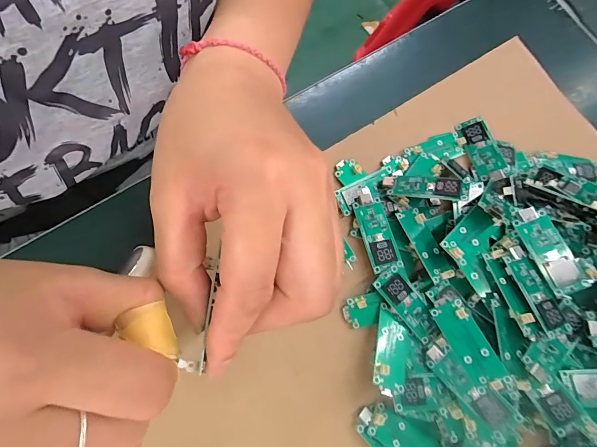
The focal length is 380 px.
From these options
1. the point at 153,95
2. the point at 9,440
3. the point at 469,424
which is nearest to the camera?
the point at 9,440

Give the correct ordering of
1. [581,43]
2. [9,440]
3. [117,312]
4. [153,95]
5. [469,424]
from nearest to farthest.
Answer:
[9,440]
[117,312]
[153,95]
[469,424]
[581,43]

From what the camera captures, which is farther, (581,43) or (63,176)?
(581,43)

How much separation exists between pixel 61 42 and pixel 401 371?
0.248 m

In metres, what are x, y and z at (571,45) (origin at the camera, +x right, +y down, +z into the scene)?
(0.240, -0.162, 0.359)

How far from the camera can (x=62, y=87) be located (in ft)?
0.568

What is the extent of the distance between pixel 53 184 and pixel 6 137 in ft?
0.148

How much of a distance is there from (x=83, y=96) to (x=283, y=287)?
148 mm

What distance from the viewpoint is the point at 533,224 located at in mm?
244

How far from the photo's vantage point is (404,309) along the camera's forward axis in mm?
245

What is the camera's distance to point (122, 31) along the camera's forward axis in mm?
173

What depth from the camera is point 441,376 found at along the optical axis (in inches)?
9.55

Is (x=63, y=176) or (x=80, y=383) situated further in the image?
(x=63, y=176)

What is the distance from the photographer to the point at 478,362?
22.8cm

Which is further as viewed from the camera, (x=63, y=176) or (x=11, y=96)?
(x=63, y=176)

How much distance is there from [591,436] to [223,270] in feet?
0.768

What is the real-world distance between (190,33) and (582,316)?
273 millimetres

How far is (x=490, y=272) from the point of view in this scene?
0.243m

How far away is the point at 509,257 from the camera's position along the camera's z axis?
243 mm

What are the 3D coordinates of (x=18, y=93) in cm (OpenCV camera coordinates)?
(-13.2, -6.1, 16.1)

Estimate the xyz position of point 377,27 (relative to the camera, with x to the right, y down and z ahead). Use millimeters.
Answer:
(223, -579, 1108)

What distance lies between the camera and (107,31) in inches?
6.63

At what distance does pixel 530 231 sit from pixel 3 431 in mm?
264
